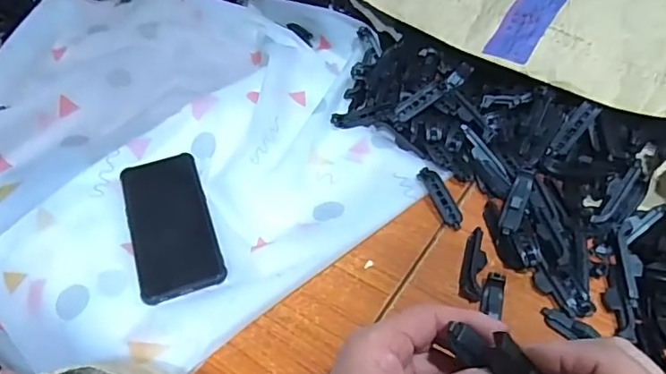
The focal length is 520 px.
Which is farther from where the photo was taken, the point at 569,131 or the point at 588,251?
the point at 569,131

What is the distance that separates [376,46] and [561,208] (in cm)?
30.8

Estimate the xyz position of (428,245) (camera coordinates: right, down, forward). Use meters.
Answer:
(0.090, 0.055, 0.493)

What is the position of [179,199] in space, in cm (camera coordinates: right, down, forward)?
(-15.3, 1.3, 52.2)

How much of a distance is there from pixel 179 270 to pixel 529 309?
0.31 meters

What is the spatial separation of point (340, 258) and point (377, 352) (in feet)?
0.68

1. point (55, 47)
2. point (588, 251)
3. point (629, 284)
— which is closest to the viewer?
point (629, 284)

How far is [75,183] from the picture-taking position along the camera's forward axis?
0.53 meters

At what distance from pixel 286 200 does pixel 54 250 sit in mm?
220

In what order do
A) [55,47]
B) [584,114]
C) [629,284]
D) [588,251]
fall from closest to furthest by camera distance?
[629,284], [588,251], [584,114], [55,47]

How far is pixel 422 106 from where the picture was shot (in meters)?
0.56

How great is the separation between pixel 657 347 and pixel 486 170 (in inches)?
8.15

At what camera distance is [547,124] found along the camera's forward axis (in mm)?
537

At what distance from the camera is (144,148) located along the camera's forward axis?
0.55 meters

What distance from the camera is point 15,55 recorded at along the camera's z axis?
2.198ft

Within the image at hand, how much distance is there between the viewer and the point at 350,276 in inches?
18.71

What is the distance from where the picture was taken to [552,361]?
0.27 metres

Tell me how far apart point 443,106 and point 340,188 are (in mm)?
144

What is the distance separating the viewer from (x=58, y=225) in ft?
1.65

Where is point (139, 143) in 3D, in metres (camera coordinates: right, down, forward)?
(-0.205, -0.046, 0.555)

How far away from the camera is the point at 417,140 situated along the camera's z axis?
0.56 m

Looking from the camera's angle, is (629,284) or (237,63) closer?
(629,284)

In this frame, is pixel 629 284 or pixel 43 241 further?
pixel 43 241
